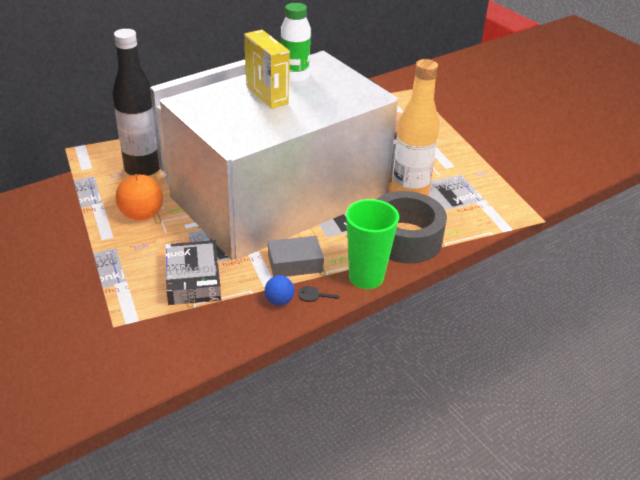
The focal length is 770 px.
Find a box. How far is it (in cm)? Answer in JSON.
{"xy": [267, 68], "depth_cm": 105.8}
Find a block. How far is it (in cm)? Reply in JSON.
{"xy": [295, 256], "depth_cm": 106.5}
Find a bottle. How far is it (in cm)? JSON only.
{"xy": [417, 134], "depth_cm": 111.5}
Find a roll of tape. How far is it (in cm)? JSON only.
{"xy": [421, 217], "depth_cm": 115.5}
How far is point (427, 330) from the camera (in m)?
2.262
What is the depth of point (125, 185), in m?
1.122
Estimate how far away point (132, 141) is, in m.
1.200
